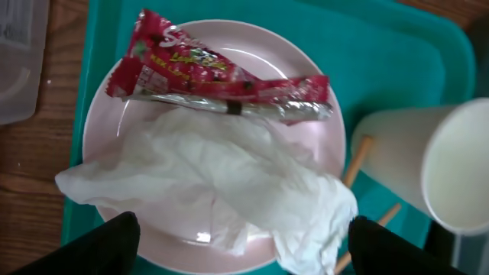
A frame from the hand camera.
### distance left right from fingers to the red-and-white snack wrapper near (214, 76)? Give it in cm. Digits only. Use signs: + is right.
-1.9

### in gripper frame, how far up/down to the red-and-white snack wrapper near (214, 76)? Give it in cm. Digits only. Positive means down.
-3.8

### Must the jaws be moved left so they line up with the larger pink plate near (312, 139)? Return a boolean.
False

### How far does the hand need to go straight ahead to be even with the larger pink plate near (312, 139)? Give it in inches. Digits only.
4.5

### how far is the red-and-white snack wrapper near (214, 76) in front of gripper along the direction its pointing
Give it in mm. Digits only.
86

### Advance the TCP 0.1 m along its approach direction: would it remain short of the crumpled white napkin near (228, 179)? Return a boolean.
False

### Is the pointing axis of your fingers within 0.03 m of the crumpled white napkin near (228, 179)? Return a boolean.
True

